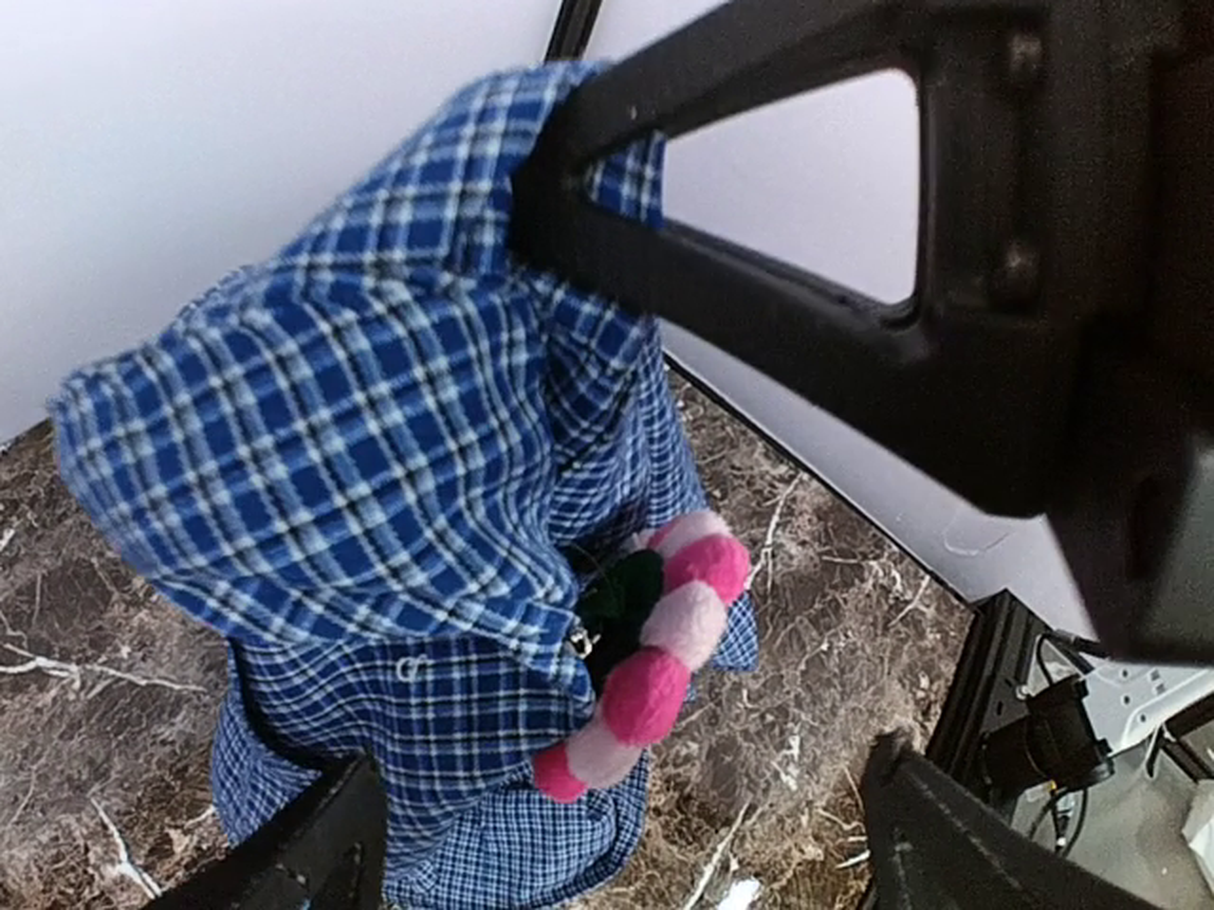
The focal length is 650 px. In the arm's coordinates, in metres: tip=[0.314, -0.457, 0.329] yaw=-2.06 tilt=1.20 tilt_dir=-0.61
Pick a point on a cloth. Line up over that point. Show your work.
Cloth: pixel (361, 463)
Where the gripper would land: (454, 903)
Gap right in the picture ≈ -0.042 m
Gap up in the picture ≈ 0.020 m
Picture right, in the arm's axes = (cos(yaw), sin(yaw)) = (cos(-2.06), sin(-2.06)) = (-0.470, -0.883)
Picture up, in the arm's axes = (-sin(yaw), cos(yaw)) = (0.883, -0.470)
Move = gap right × picture right + gap up × picture up = -0.042 × (-0.470, -0.883) + 0.020 × (0.883, -0.470) = (0.037, 0.028) m
New position = tip + move = (0.314, -0.457) + (0.037, 0.028) = (0.351, -0.429) m
Distance to move = √(0.037² + 0.028²) = 0.046 m
Lined up to begin with (within 0.02 m)? 0.046 ≥ 0.02, so no
